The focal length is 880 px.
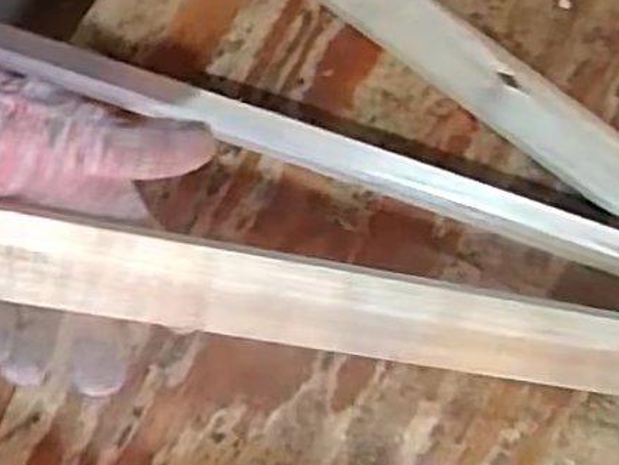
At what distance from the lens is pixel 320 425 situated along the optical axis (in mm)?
501

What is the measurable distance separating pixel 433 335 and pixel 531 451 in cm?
12.1

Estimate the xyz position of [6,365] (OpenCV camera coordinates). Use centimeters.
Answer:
(-12.9, 5.7, 37.3)

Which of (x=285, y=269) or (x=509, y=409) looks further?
(x=509, y=409)

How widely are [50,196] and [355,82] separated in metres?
0.21

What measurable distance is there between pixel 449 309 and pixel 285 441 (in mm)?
129

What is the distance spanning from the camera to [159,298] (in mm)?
396

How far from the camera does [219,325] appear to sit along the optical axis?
407 millimetres

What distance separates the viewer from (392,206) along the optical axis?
51.9cm

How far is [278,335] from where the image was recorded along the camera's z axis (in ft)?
1.37

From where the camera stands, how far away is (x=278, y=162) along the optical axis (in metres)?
0.52

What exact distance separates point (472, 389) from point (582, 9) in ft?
0.79

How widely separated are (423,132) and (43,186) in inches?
9.31

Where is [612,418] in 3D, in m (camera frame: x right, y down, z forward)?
(0.169, 0.103, 0.515)

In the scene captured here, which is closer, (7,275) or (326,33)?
(7,275)

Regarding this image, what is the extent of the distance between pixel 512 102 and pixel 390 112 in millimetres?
70

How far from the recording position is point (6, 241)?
14.71 inches

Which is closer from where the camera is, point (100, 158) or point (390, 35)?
point (100, 158)

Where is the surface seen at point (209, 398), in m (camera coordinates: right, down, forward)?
(-0.056, 0.092, 0.496)

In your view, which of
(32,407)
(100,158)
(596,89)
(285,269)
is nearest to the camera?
(100,158)

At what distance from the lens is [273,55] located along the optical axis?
526 millimetres

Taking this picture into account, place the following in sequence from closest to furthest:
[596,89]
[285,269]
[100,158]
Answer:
1. [100,158]
2. [285,269]
3. [596,89]

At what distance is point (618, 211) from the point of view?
0.51m
